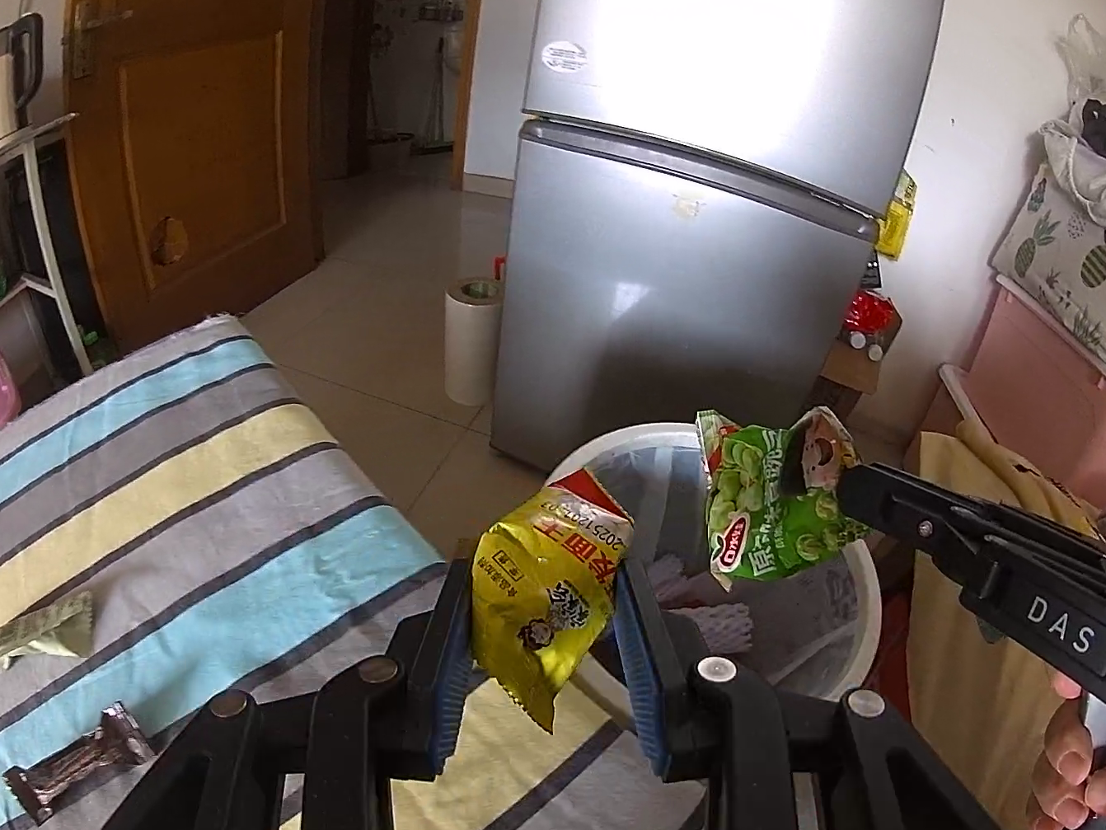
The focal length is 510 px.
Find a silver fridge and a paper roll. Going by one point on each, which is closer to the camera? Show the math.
Silver fridge: pixel (736, 37), depth ≈ 40.4 cm
Paper roll: pixel (475, 297), depth ≈ 93.6 cm
Comparison: 40.4 < 93.6
Closer to the camera: silver fridge
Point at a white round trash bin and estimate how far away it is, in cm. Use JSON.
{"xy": [818, 618], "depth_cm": 32.4}
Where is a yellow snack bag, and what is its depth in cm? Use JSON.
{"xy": [544, 565], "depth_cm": 10.7}
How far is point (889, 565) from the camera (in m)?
0.63
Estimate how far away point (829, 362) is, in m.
0.89
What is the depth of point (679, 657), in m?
0.08
